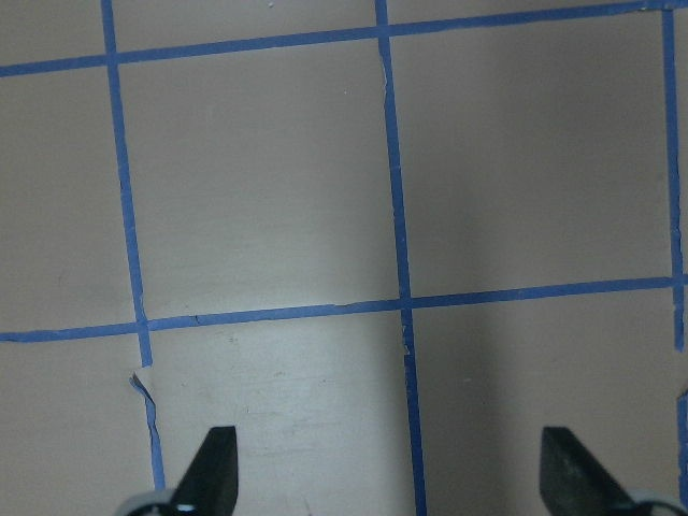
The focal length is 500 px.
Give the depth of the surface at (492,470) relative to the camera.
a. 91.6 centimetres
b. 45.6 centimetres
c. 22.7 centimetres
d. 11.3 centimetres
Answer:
b
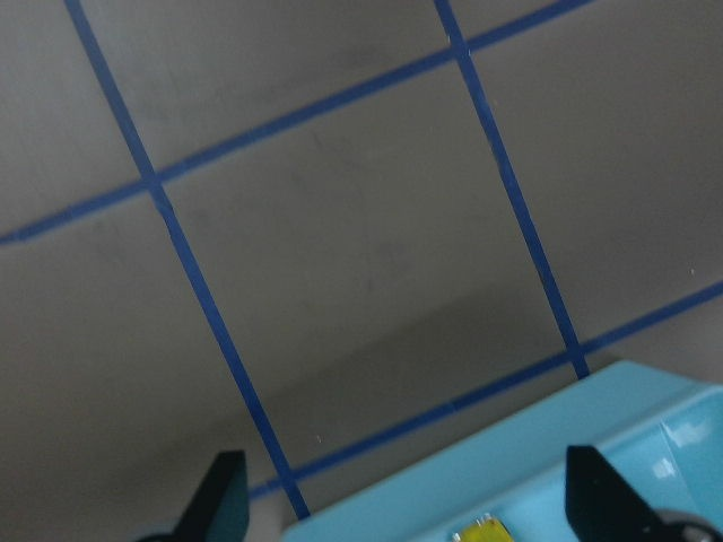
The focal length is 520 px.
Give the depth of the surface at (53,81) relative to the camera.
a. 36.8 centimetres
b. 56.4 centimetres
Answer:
a
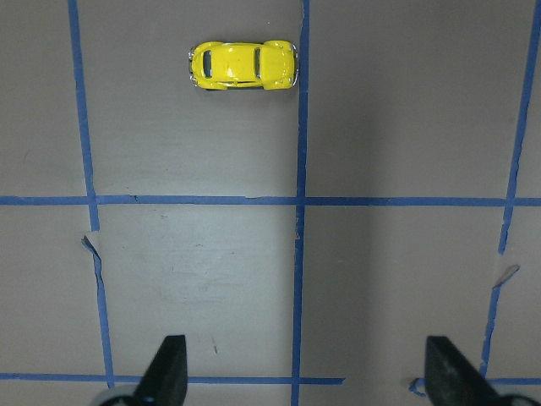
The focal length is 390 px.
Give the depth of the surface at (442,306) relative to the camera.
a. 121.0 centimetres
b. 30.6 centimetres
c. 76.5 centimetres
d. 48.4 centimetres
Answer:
d
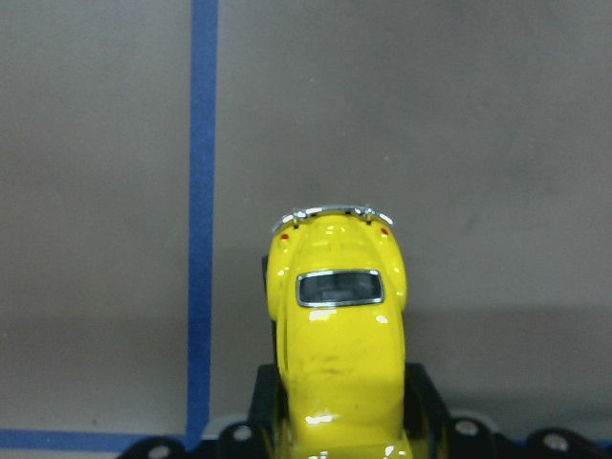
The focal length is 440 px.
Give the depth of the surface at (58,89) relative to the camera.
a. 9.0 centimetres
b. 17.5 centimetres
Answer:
b
